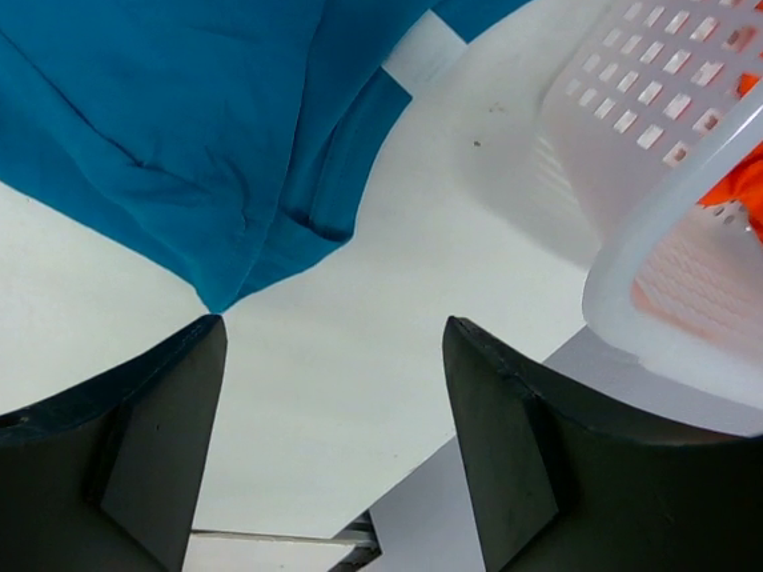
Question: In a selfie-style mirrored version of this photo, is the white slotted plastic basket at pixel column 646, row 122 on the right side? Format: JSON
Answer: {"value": "no"}

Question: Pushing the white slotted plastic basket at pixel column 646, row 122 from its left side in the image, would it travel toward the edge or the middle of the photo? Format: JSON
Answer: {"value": "the edge"}

